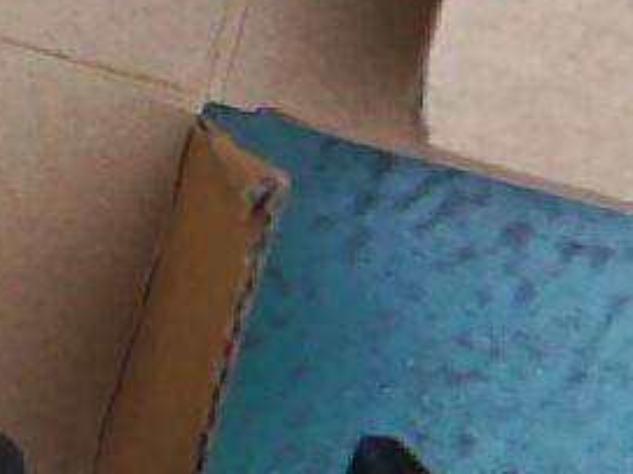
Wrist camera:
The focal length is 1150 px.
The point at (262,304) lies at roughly 19 centimetres from the camera.
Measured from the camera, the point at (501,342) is 20 centimetres away.
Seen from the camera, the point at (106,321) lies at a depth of 19 centimetres.
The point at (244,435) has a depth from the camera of 19 centimetres.
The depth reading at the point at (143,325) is 18 centimetres.
